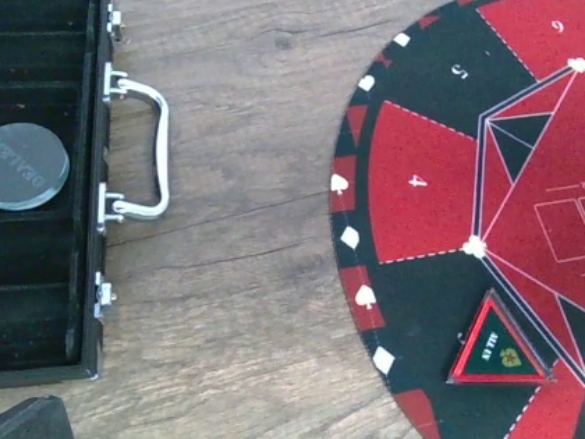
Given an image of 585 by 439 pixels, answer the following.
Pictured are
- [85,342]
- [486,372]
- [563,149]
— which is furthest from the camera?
[563,149]

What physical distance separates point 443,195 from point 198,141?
18.0cm

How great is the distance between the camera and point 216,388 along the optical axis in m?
0.325

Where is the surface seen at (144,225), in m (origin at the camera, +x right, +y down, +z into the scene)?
(-0.097, 0.004, 0.365)

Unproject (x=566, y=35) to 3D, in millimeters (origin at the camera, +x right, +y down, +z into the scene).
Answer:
(241, -162, 468)

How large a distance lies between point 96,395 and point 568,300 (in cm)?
30.9

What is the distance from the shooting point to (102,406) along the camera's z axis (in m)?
0.316

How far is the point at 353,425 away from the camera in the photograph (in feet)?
1.054

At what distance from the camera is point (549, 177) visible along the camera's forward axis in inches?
15.90

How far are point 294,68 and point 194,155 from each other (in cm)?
10.9

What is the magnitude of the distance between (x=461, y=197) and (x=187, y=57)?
234 millimetres

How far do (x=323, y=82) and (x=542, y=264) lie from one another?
0.693 ft

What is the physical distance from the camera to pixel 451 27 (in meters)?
0.461

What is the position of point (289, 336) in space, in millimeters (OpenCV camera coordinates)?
(-2, 73, 341)

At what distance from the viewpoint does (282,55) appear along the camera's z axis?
0.436 meters

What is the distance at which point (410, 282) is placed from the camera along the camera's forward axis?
360mm

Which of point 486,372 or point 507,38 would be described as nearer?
point 486,372

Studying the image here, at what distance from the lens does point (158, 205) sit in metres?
0.358

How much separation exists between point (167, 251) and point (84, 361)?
0.091 metres

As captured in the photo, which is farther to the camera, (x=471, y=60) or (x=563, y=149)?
(x=471, y=60)

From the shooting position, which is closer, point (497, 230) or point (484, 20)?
point (497, 230)

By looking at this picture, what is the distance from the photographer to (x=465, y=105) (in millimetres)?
427

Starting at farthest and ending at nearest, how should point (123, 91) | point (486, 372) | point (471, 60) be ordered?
point (471, 60)
point (123, 91)
point (486, 372)
